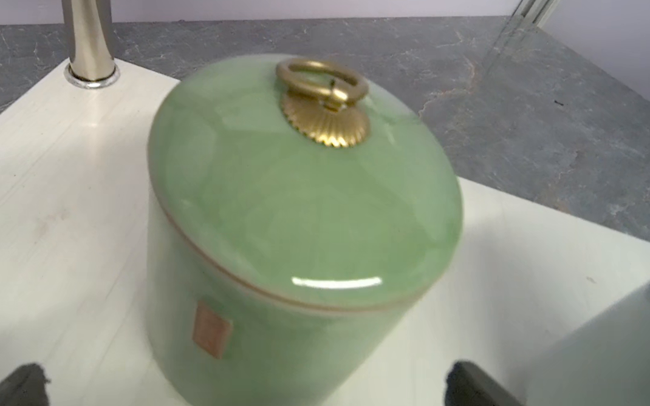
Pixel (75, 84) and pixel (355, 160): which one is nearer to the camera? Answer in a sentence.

Pixel (355, 160) is closer to the camera.

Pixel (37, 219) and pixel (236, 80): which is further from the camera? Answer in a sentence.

My answer is pixel (37, 219).

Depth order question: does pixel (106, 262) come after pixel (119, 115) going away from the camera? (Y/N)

N

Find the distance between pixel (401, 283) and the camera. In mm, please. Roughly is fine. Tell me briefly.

Close to 90 mm.

